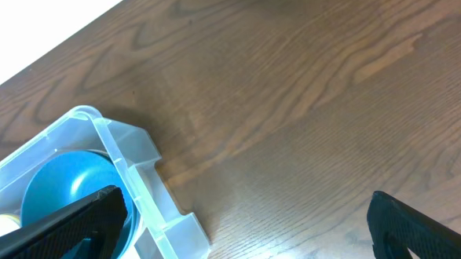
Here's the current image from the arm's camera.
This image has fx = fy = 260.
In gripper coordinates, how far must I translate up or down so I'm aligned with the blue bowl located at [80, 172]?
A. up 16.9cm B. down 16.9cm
B

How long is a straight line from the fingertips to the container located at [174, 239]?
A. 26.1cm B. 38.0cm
A

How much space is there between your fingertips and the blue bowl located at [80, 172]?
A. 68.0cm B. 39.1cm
B

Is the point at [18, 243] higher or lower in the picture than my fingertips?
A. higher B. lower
B

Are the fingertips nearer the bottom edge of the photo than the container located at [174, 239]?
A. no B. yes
A

